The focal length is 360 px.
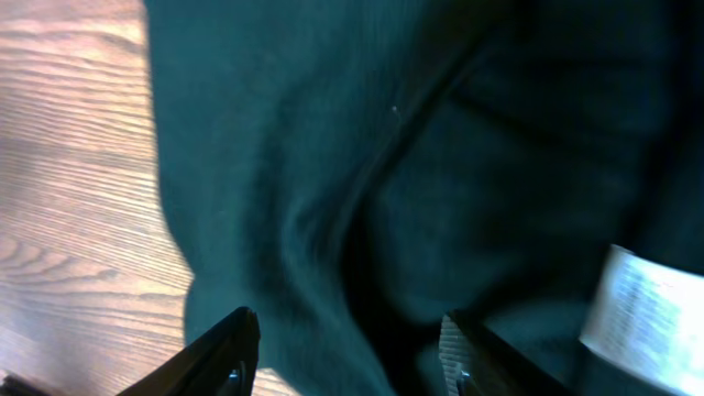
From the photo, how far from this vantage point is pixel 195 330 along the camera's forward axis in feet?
0.814

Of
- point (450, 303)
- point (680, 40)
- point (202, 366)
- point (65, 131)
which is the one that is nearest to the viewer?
point (202, 366)

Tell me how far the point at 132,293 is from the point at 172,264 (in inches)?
2.31

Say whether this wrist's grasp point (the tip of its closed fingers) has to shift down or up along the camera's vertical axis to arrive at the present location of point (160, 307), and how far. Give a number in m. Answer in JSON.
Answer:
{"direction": "down", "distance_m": 0.045}

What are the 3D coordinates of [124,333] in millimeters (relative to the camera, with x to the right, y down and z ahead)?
(-181, 111, 286)

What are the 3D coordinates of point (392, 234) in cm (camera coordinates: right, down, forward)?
(2.0, 1.8, 16.7)

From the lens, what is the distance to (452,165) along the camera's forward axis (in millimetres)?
146

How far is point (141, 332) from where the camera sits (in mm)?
276

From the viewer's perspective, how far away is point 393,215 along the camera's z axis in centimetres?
16.3

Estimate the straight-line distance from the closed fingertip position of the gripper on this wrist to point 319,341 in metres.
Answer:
0.119

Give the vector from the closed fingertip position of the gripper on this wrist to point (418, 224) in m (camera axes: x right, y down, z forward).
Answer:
(0.031, -0.022, 0.065)

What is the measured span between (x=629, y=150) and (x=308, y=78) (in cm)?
12.2

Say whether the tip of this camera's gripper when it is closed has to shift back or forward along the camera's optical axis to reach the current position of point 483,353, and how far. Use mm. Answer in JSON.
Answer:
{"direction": "back", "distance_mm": 27}

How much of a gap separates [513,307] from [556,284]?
0.021m

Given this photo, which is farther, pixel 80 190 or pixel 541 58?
pixel 80 190

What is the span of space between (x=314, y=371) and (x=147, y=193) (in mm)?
147

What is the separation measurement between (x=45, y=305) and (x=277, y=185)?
11.68 inches

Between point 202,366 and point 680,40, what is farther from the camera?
point 680,40

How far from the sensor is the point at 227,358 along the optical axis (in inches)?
2.90

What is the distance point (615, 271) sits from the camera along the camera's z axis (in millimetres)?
136

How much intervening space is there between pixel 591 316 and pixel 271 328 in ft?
0.536

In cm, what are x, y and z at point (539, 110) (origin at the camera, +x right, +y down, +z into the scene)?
(6.8, -3.1, 12.7)

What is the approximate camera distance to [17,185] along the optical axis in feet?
0.877

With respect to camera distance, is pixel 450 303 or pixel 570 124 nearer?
pixel 570 124

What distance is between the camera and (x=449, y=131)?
14.1 centimetres

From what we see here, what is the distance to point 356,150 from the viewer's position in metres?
0.157

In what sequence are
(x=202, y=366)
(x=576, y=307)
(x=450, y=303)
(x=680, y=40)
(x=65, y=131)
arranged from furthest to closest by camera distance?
(x=65, y=131), (x=450, y=303), (x=576, y=307), (x=680, y=40), (x=202, y=366)
